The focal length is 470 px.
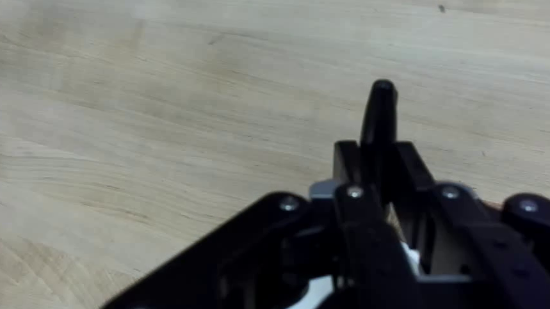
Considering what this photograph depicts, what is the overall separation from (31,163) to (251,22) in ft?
0.79

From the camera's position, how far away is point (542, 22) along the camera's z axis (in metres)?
0.31

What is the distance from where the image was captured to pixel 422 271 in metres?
0.13

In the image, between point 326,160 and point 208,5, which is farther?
point 208,5

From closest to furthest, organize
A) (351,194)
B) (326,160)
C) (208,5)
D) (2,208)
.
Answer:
(351,194)
(326,160)
(208,5)
(2,208)

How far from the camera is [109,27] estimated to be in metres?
0.42

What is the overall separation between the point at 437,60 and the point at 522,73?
0.06 metres

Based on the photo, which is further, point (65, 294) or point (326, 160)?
point (65, 294)

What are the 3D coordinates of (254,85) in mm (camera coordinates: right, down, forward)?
(-16, -55, 371)

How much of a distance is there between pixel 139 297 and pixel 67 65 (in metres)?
0.39

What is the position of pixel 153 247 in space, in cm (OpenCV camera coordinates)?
(-9.8, 7.5, 39.2)

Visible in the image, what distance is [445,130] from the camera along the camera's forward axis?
0.32m

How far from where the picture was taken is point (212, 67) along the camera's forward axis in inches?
15.07

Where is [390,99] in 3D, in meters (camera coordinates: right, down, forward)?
(0.039, -0.019, 0.158)

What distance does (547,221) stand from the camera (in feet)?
0.37

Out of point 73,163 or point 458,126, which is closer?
point 458,126

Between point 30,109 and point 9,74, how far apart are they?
0.04 metres

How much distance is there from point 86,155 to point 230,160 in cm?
13.7

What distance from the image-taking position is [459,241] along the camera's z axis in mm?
103

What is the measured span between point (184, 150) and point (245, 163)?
0.181 feet

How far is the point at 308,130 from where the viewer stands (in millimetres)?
355

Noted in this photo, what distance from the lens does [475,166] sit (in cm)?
31.6

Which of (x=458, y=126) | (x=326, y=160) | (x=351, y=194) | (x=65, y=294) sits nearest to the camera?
(x=351, y=194)
